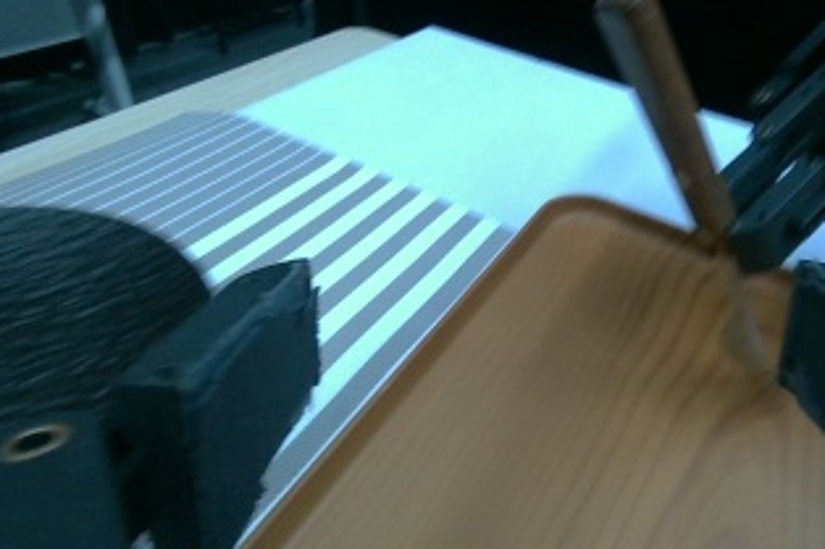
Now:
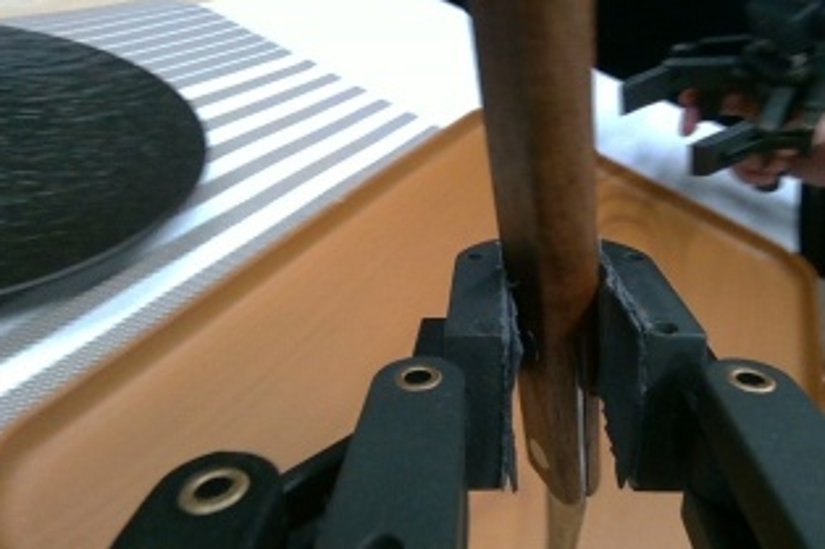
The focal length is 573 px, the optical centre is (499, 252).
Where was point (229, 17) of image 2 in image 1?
[268, 122]
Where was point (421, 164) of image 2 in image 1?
[489, 293]
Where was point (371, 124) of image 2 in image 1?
[427, 241]
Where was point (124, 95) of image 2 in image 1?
[134, 272]
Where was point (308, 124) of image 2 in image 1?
[353, 256]
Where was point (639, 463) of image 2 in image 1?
on the gripper
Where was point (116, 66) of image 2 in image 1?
[125, 235]
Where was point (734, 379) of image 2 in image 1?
on the gripper
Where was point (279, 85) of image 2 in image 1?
[320, 204]
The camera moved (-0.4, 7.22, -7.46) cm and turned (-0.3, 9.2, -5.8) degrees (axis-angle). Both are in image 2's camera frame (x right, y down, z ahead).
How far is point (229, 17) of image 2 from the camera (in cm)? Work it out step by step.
In image 1: (268, 122)
Lens distortion: small
Without the rotation = (268, 122) rotated by (0.3, -9.2, 5.8) degrees = (169, 79)
Disparity in y = 79 − 17 = 62 px
Pixels from centre = 79 − 252 = -173 px
Depth = (focal length × move down − pixels from centre × move ahead) ÷ disparity = (573 × 7.22 − (-173) × (-7.46)) ÷ 62 = (4137.06 − 1290.58) ÷ 62 = 2846.48 ÷ 62 = 45.9 cm
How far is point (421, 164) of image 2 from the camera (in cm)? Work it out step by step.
In image 1: (489, 293)
Lens distortion: small
Without the rotation = (489, 293) rotated by (0.3, -9.2, 5.8) degrees = (392, 285)
Disparity in y = 285 − 164 = 121 px
Pixels from centre = 285 − 252 = 33 px
Depth = (focal length × move down − pixels from centre × move ahead) ÷ disparity = (573 × 7.22 − 33 × (-7.46)) ÷ 121 = (4137.06 − (-246.18)) ÷ 121 = 4383.24 ÷ 121 = 36.2 cm
